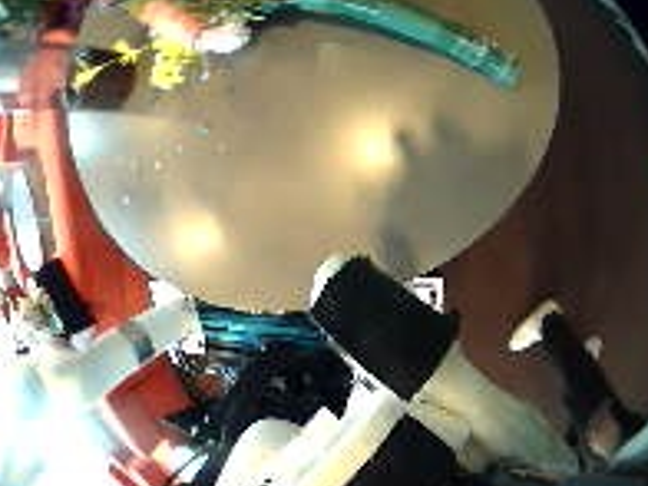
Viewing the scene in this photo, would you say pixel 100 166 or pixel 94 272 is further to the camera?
pixel 94 272

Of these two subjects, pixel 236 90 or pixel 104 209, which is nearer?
pixel 236 90

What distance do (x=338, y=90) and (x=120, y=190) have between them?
0.413 m

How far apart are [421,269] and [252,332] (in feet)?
1.091

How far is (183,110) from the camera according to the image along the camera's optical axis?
0.307m

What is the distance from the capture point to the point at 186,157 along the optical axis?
323 millimetres

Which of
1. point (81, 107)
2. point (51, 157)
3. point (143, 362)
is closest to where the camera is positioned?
point (81, 107)

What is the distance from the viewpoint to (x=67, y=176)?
0.600m

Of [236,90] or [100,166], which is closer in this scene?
[236,90]

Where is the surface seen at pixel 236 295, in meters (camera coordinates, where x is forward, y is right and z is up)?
(0.353, -0.130, -0.079)

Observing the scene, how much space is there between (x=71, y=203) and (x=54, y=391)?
792 millimetres

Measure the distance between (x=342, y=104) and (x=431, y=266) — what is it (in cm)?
20.1

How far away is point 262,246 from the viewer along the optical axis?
32.6cm

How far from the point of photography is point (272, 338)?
0.444 metres

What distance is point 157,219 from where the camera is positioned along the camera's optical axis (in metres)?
0.361

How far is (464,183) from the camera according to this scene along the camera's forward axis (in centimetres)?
25.5

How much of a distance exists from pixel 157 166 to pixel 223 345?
38.6 centimetres

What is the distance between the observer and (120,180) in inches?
14.35

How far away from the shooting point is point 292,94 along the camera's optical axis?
27.5 cm

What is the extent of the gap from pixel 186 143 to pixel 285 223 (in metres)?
0.192

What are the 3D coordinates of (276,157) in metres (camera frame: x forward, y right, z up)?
(0.296, -0.054, 0.106)

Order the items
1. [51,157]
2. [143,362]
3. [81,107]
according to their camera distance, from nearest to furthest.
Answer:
[81,107]
[143,362]
[51,157]

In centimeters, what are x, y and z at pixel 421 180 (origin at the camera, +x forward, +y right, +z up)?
(26.6, 10.5, 6.7)
